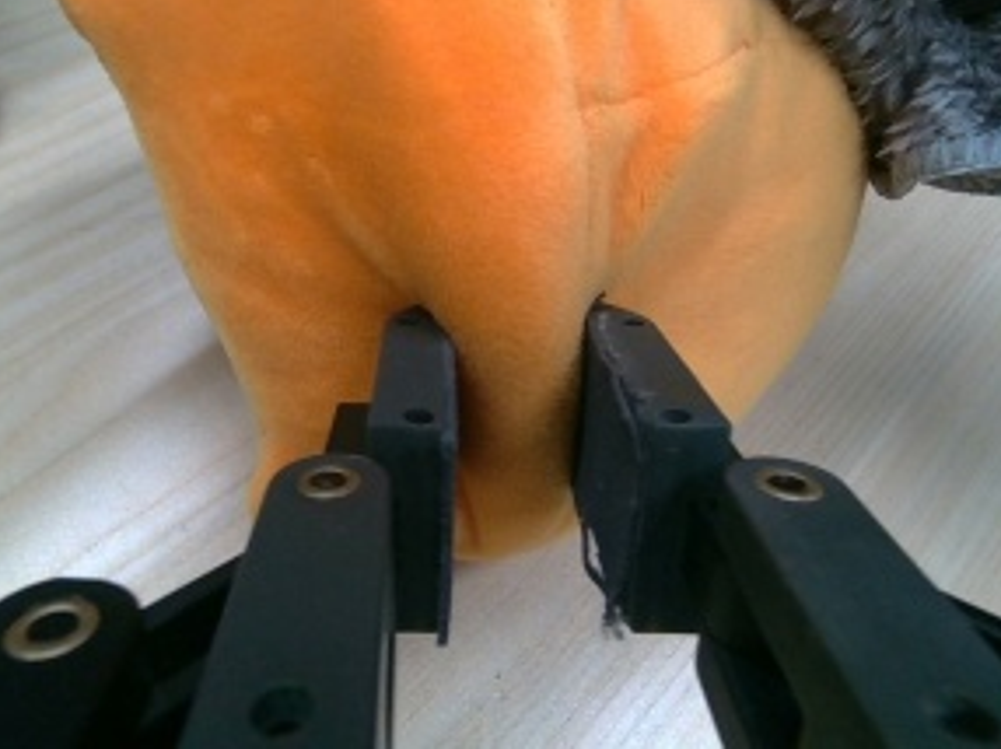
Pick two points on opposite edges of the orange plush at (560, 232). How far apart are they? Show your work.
True size ≈ 11.3 cm
Opposite edges: (173, 232), (848, 232)
Apparent size = 848 − 173 = 675 px
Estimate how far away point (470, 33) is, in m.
0.095
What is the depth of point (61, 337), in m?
0.162
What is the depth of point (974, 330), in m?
0.215
